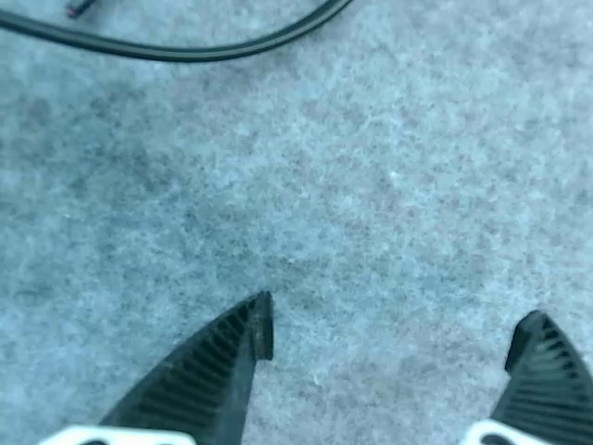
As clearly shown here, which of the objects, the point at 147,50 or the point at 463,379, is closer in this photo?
the point at 147,50

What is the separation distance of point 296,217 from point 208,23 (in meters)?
0.058

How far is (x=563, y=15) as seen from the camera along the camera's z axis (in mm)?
130

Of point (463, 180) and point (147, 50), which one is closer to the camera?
point (147, 50)

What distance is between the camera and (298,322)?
0.119m

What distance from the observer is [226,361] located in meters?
0.095

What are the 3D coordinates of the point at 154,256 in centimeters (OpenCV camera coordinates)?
(-4.1, 0.9, 11.3)

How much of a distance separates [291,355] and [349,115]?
70mm

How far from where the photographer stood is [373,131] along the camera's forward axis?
0.121 m

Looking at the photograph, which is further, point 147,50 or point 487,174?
point 487,174

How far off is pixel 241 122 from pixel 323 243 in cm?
4.1

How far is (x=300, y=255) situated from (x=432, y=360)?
0.051 meters

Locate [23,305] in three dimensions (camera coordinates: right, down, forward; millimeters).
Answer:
(-73, 21, 108)

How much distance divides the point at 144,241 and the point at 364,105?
0.237ft

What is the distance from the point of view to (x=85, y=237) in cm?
11.0

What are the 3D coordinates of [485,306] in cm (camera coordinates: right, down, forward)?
(5.4, 2.5, 12.7)

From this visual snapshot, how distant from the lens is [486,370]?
0.127m

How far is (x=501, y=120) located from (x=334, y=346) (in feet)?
0.277

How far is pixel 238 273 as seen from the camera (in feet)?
0.380

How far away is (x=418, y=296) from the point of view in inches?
4.87

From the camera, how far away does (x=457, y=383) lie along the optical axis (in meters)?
0.126
